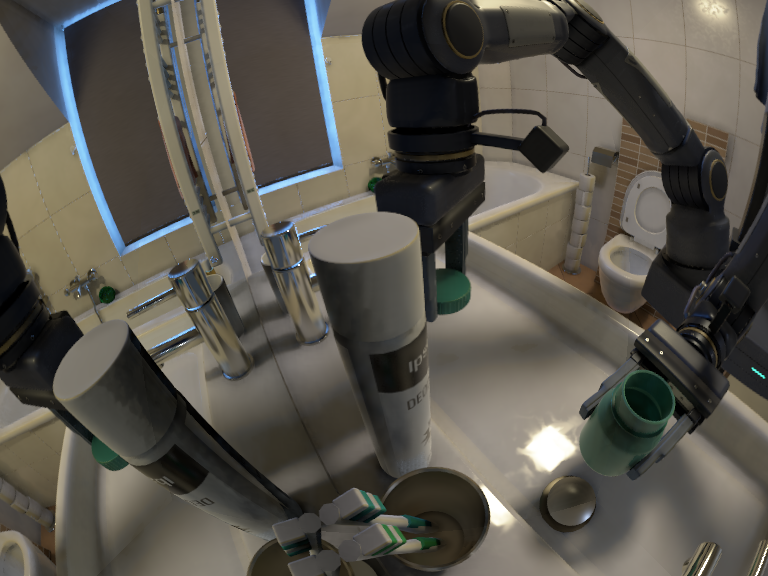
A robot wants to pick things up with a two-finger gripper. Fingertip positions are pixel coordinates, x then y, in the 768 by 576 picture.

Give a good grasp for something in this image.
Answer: [[551, 477], [588, 528]]

